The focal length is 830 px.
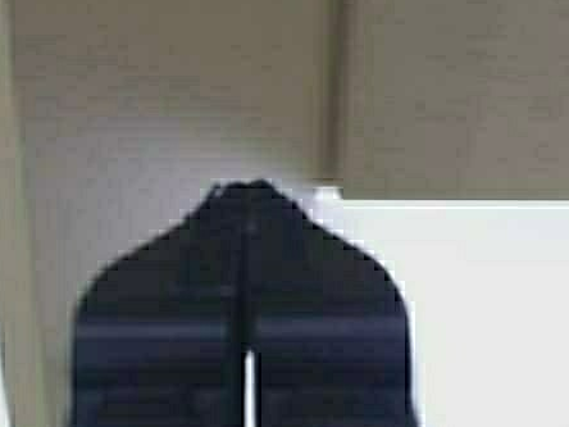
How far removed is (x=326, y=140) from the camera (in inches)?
23.63

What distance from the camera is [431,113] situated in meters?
0.571

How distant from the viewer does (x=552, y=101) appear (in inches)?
21.73

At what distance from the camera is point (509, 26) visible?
0.537 m

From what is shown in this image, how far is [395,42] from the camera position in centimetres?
54.6

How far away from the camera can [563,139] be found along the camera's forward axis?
1.853 feet

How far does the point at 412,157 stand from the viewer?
591 mm
